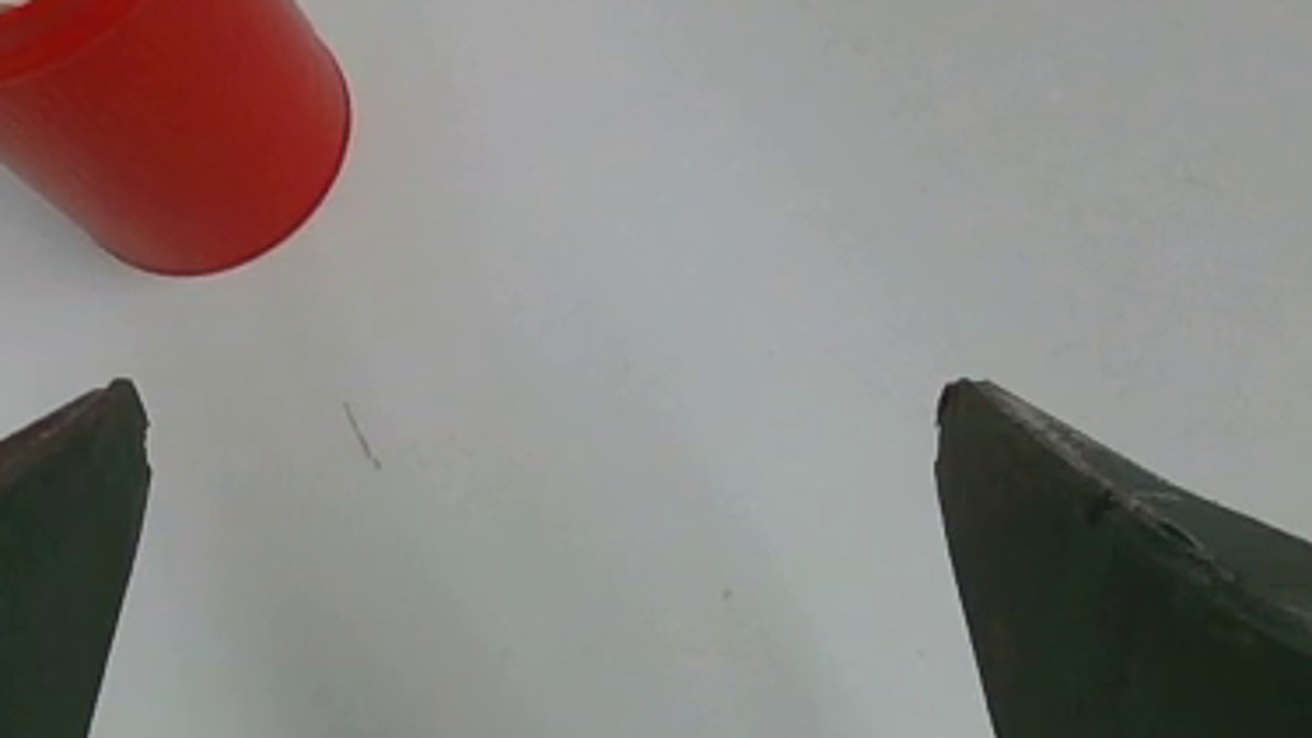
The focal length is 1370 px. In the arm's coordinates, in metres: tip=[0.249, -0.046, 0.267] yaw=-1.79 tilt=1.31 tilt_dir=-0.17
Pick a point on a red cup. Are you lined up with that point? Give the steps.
Red cup: at (162, 92)
Where the gripper would land, going straight down: (731, 696)
Error right in the image ≈ -0.140 m
Error up in the image ≈ 0.153 m
Image right, in the arm's axes = (cos(yaw), sin(yaw)) = (cos(-1.79), sin(-1.79)) = (-0.217, -0.976)
Image up, in the arm's axes = (-sin(yaw), cos(yaw)) = (0.976, -0.217)
Move = error right * image right + error up * image up = -0.140 * (-0.217, -0.976) + 0.153 * (0.976, -0.217) = (0.180, 0.103) m
Goal = tip + move = (0.249, -0.046) + (0.180, 0.103) = (0.429, 0.057) m
Length of the move = sqrt(0.180^2 + 0.103^2) = 0.207 m
Lined up (within 0.02 m)? 0.207 >= 0.02, so no
